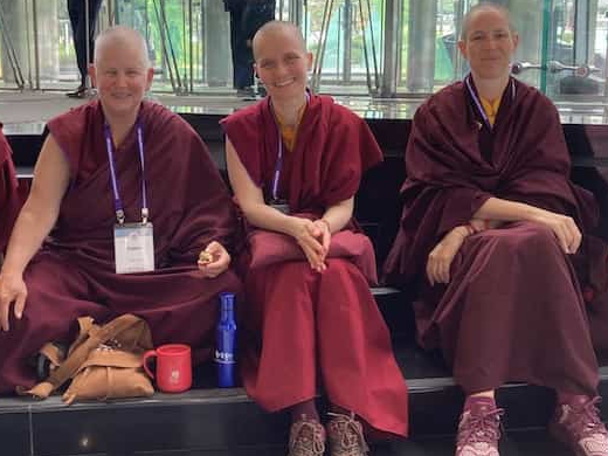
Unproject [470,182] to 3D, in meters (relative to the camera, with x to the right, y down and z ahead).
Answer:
(0.51, -0.14, 2.41)

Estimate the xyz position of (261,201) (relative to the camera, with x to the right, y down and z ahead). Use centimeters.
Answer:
(-13, -8, 232)

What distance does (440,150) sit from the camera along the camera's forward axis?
8.06 ft

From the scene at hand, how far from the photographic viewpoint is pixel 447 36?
6347 mm

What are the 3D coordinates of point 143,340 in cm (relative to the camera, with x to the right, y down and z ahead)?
(-47, 33, 222)

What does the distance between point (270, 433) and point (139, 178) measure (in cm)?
85

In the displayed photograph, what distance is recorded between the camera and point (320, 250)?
208 centimetres

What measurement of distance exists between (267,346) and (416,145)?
2.85 feet

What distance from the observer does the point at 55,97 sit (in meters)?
7.10

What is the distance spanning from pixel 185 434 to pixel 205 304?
37 centimetres

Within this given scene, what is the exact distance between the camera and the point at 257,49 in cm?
229

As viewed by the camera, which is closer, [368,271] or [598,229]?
[368,271]

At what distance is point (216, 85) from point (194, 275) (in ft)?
20.1

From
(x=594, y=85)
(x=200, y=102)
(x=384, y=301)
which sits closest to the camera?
(x=384, y=301)

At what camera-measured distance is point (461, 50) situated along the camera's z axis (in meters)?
2.50

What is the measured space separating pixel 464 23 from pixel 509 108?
321 mm

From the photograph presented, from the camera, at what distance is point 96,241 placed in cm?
233

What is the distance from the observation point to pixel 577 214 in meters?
2.50

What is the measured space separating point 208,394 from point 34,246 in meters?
0.67

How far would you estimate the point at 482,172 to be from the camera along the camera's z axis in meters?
2.42

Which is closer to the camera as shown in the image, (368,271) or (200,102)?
(368,271)

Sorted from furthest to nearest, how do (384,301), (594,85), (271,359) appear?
1. (594,85)
2. (384,301)
3. (271,359)

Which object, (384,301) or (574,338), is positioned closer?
(574,338)
